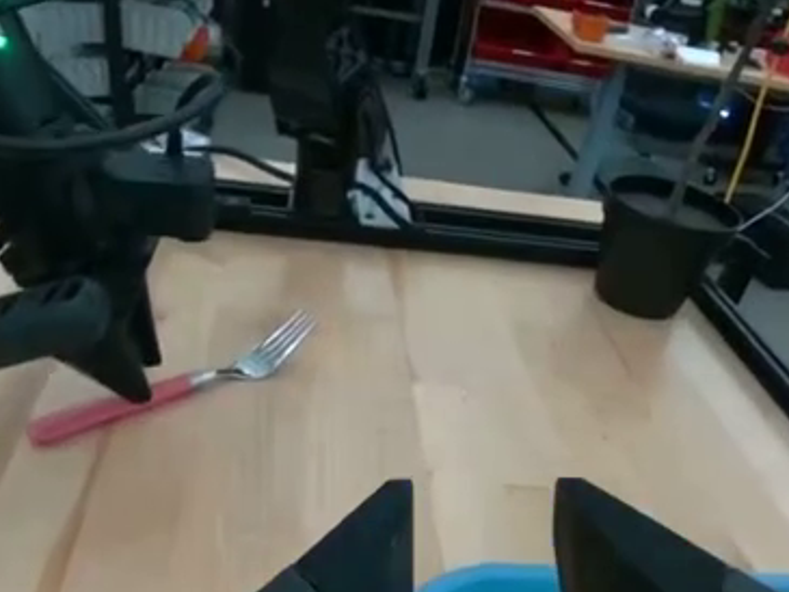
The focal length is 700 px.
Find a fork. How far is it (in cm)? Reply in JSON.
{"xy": [57, 426], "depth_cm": 39.1}
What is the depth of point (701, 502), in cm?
44.0
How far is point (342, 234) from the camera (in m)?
0.632
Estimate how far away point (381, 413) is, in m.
0.455
